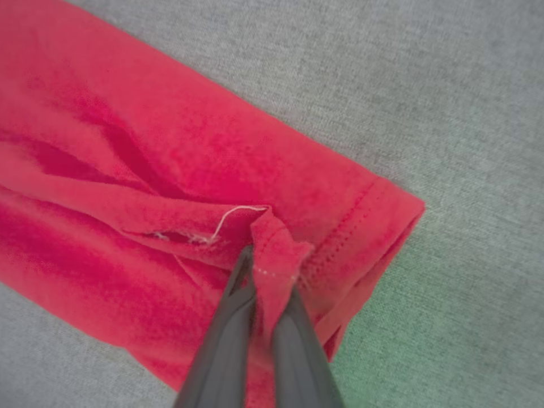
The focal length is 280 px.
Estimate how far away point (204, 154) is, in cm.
10.9
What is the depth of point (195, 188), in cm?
10.9
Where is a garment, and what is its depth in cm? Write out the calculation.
Position in the image: (97, 174)
Edges: (45, 308), (183, 65)
Size in pixels = √((183 - 45)² + (308 - 65)²) = 279 px
Real size ≈ 12.2 cm
Distance from the camera = focal length × real size / size in pixels = 280 × 12.2 / 279 = 12.2 cm
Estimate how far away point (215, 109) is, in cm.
11.1
